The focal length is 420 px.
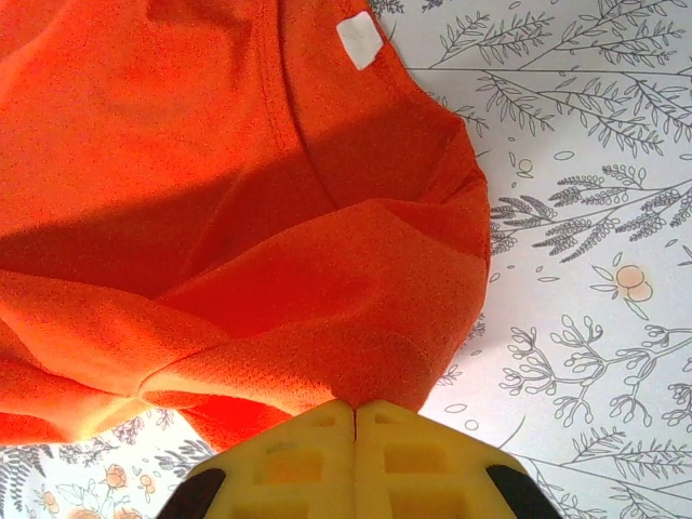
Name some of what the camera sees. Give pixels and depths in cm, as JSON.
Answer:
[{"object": "small white tag", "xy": [359, 39], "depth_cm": 20.6}]

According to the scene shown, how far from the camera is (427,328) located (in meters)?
0.13

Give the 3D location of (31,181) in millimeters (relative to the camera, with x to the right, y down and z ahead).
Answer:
(-208, -51, 274)

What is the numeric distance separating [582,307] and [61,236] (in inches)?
12.12

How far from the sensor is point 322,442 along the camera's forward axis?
71 mm

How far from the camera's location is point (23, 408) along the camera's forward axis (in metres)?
0.25

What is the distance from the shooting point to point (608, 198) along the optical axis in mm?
185

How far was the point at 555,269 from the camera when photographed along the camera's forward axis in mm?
195

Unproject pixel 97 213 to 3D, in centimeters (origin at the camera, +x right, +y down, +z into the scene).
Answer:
(-15.7, -2.9, 26.2)

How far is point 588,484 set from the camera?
199mm

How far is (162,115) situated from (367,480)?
0.787 ft

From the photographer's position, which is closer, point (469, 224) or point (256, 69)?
point (469, 224)

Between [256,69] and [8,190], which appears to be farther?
[8,190]

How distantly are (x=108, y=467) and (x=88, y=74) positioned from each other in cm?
26.1

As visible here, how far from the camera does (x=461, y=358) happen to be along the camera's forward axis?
0.696 ft

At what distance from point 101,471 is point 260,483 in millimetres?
308

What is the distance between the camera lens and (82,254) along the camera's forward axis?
0.881 ft

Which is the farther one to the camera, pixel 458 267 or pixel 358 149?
pixel 358 149
